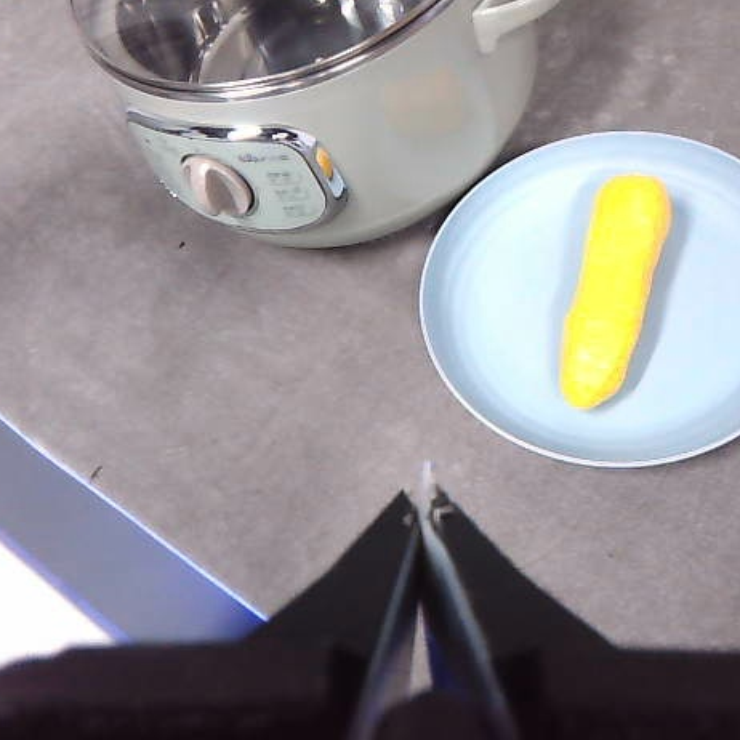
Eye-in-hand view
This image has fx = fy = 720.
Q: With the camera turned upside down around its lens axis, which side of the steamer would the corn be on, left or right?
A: Left.
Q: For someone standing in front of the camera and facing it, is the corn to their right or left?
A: Left.
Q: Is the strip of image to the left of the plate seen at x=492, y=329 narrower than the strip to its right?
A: No.
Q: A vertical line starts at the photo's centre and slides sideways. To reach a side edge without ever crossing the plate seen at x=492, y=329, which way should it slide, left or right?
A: Left.
